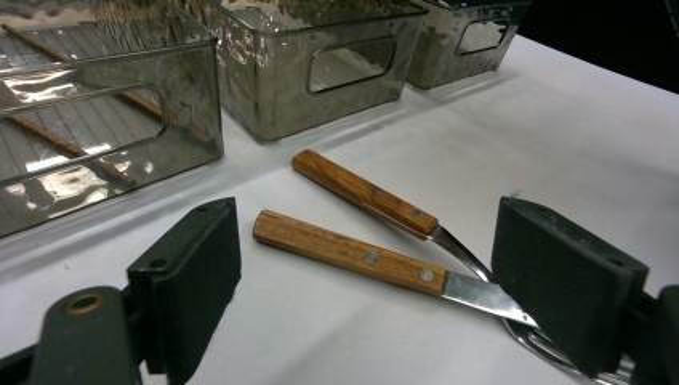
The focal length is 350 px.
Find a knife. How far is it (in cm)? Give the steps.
Location: (281, 231)
Edge pixels: (392, 283), (401, 256)
Span in the image = sqrt((401 - 392)^2 + (283 - 256)^2) = 28 px
True span ≈ 1.4 cm
Depth = focal length * true span / span in the image = 350 * 1.4 / 28 = 17.5 cm
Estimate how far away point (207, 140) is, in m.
0.21
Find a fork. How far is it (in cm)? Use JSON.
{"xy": [324, 172], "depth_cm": 21.1}
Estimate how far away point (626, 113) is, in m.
0.38
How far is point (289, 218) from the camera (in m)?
0.18
